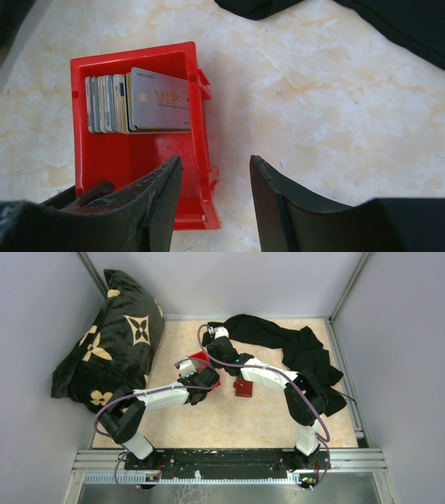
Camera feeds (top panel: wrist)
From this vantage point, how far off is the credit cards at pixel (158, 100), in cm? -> about 22.3 cm
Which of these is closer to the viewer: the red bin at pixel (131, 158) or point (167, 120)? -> point (167, 120)
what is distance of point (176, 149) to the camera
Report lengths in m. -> about 0.271 m
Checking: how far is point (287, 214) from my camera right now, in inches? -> about 2.8 in
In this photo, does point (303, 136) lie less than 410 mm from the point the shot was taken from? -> yes
